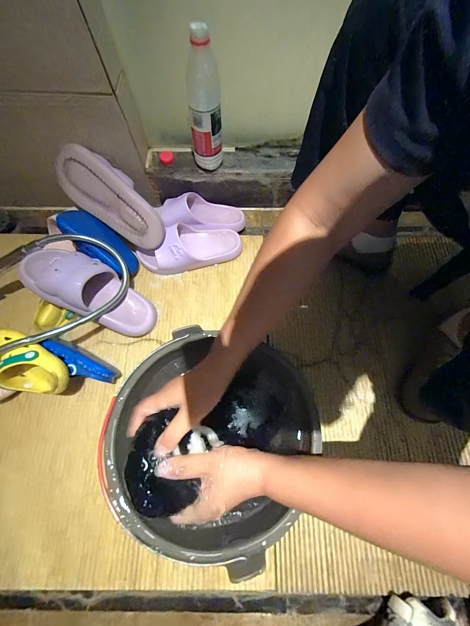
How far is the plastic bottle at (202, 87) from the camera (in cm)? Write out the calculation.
Opposite edges: (199, 22), (208, 171)
Physical size across the line of sight ≈ 28.1 cm
Size in pixels = √((208 - 199)² + (171 - 22)²) = 149 px
Focal length ≈ 250 px
Depth = focal length · physical size / size in pixels = 250 · 28.1 / 149 = 47.1 cm
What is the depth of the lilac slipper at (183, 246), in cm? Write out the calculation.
Opposite edges: (138, 258), (238, 234)
Physical size across the line of sight ≈ 24.2 cm
Size in pixels = √((238 - 138)² + (258 - 234)²) = 103 px
Depth = focal length · physical size / size in pixels = 250 · 24.2 / 103 = 58.7 cm
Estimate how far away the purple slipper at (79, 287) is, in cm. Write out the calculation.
Opposite edges: (22, 261), (157, 321)
Physical size across the line of sight ≈ 29.8 cm
Size in pixels = √((157 - 22)² + (321 - 261)²) = 148 px
Depth = focal length · physical size / size in pixels = 250 · 29.8 / 148 = 50.3 cm
